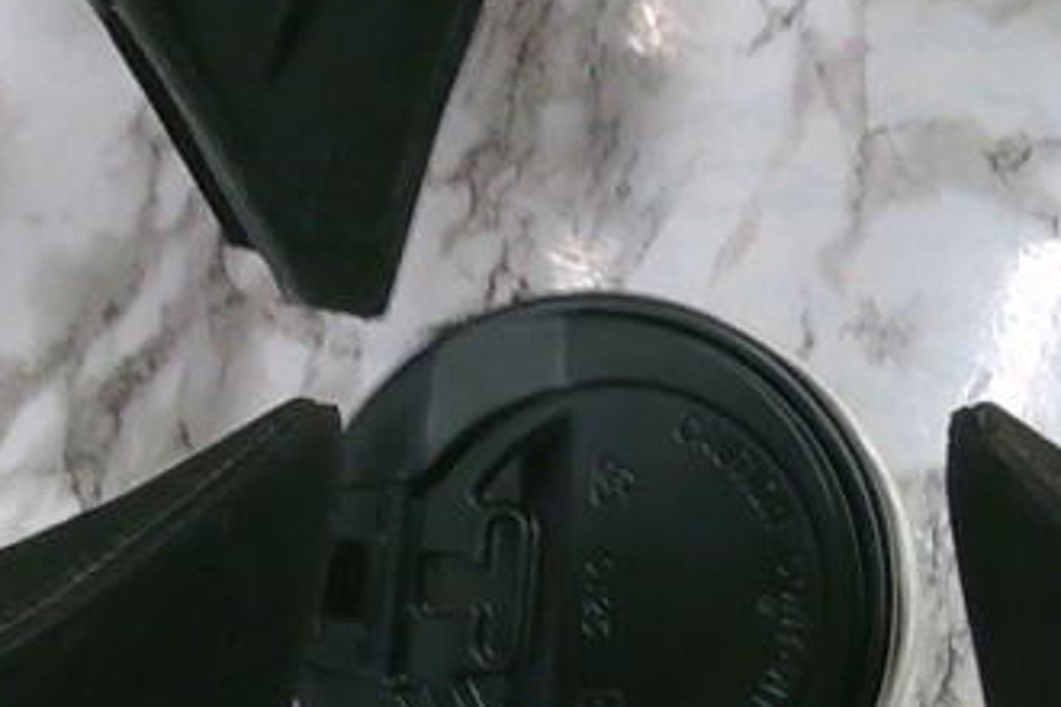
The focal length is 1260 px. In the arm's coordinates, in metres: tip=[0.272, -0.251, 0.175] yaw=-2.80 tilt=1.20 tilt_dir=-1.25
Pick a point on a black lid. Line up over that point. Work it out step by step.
Black lid: at (609, 618)
Spot straight below the gripper: (634, 479)
Gap right in the picture ~ -0.003 m
Gap up in the picture ~ -0.018 m
Picture right, in the arm's axes = (cos(yaw), sin(yaw)) = (cos(-2.80), sin(-2.80)) = (-0.942, -0.335)
Picture up, in the arm's axes = (-sin(yaw), cos(yaw)) = (0.335, -0.942)
Move = gap right * picture right + gap up * picture up = -0.003 * (-0.942, -0.335) + (-0.018) * (0.335, -0.942) = (-0.003, 0.018) m
New position = tip + move = (0.272, -0.251) + (-0.003, 0.018) = (0.269, -0.233) m
Length of the move = sqrt((-0.003)**2 + 0.018**2) = 0.018 m
Lined up already (within 0.02 m)? 0.018 < 0.02, so yes
